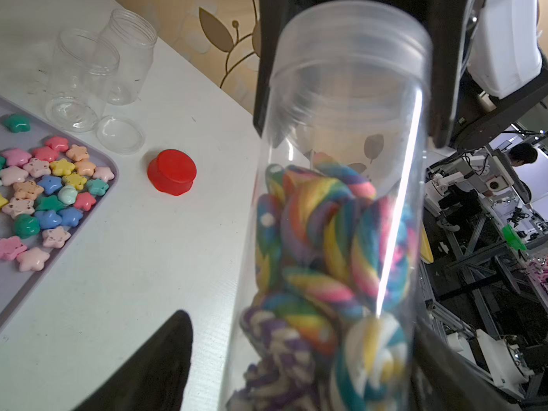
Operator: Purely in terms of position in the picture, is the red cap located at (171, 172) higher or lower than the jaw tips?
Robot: Higher
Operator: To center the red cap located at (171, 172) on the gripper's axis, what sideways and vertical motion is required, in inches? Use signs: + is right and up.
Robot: -7.7, -3.6
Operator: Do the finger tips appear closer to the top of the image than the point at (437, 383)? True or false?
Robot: True
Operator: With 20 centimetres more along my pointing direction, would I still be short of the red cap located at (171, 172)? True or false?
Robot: True
